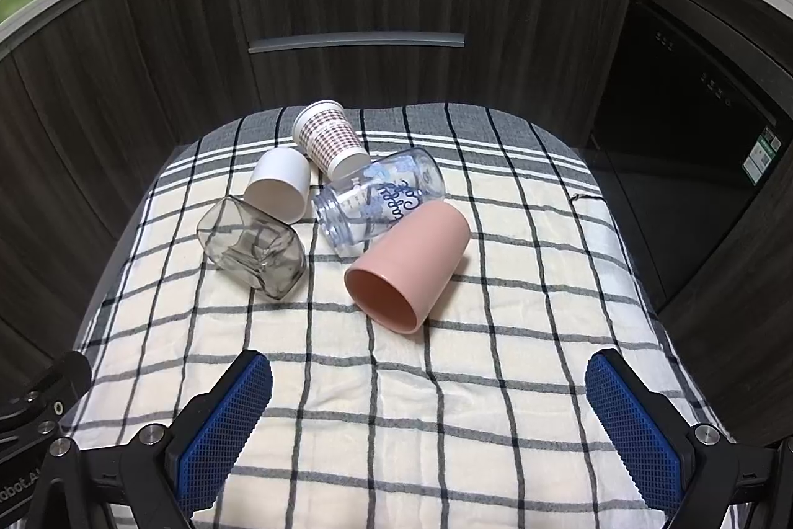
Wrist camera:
1. Scanning the photo from top to bottom, which of the patterned paper cup at 323,132 or the plain pink cup at 399,278 would you reach first?
the patterned paper cup
2. Moving your eyes upward from the bottom of the picture, which do you hit first: the plain pink cup at 399,278 or the white cup at 283,174?
the plain pink cup
